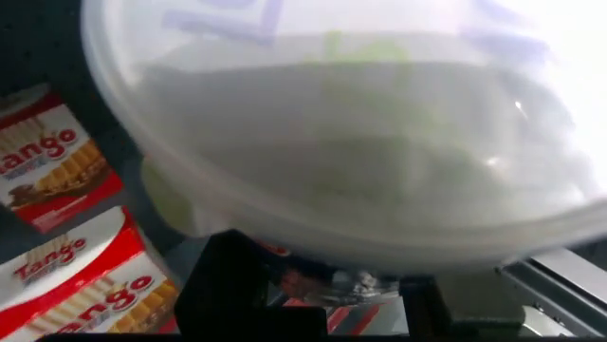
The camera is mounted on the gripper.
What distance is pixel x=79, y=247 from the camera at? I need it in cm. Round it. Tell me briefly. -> About 19 centimeters.
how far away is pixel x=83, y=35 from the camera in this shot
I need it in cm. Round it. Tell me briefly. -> Roughly 31 centimeters.
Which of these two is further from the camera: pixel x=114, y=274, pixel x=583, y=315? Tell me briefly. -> Probably pixel x=583, y=315.
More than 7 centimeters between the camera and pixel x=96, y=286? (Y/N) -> Y.
